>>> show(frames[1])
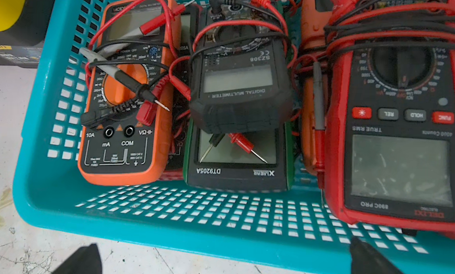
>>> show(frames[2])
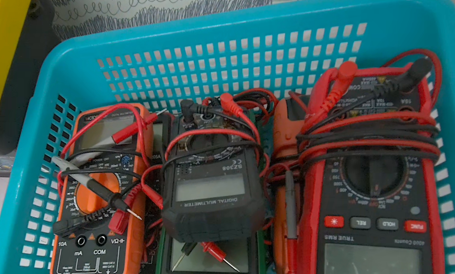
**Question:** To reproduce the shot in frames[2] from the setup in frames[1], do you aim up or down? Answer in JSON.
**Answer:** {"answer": "up"}

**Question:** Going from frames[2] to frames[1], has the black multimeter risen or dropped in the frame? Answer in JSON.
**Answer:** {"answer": "risen"}

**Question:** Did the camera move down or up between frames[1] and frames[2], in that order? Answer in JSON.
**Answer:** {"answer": "up"}

